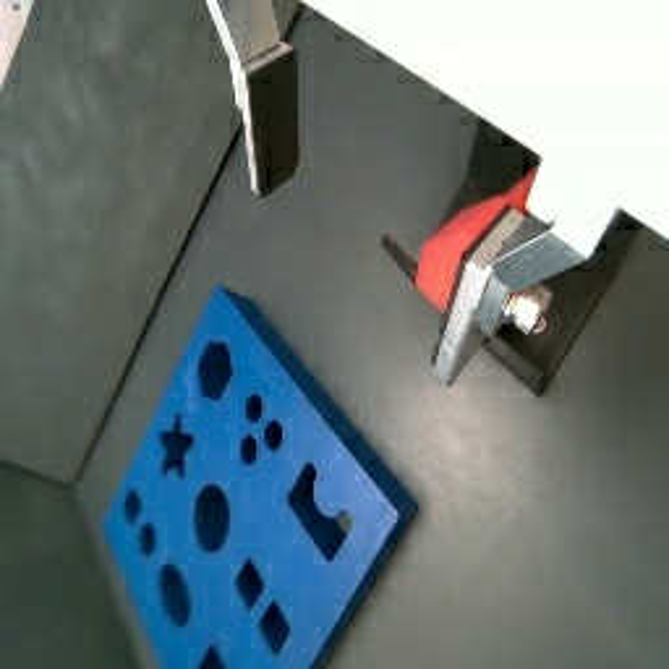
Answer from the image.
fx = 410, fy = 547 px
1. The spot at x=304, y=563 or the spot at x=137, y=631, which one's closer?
the spot at x=304, y=563
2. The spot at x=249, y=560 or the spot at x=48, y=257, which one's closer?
the spot at x=249, y=560
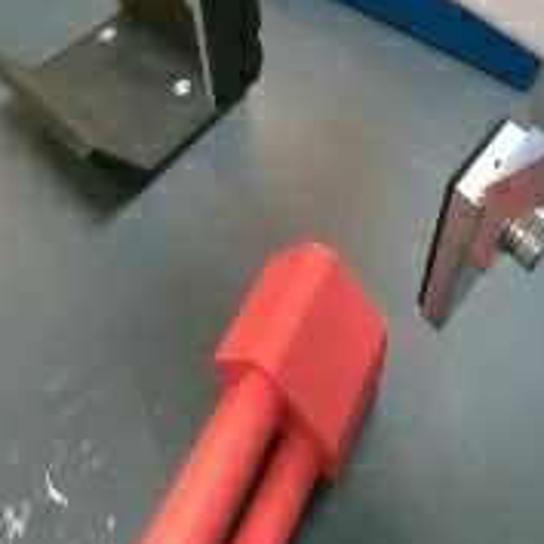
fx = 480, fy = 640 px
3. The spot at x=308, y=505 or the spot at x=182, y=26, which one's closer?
the spot at x=308, y=505
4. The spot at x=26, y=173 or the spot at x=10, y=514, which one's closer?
the spot at x=10, y=514
